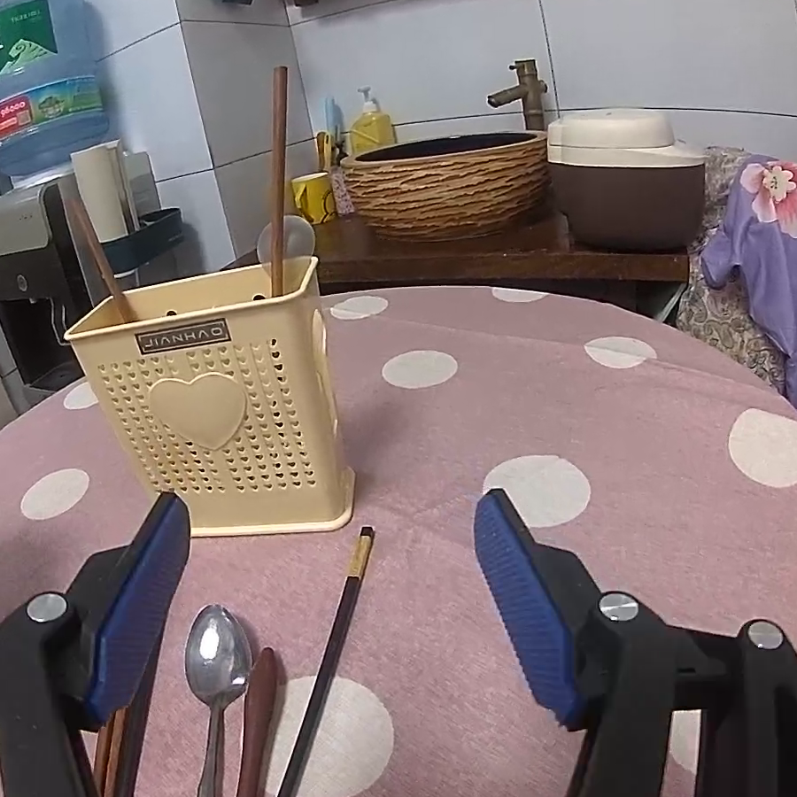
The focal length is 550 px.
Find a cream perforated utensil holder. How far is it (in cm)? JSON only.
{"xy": [228, 406], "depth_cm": 29.5}
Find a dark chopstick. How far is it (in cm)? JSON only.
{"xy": [334, 638], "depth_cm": 25.2}
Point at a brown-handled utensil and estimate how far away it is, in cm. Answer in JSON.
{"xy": [256, 717], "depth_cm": 20.9}
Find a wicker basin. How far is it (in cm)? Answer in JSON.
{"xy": [449, 185], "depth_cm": 78.1}
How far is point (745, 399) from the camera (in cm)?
33.1
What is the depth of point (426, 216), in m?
0.83
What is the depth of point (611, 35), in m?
0.88
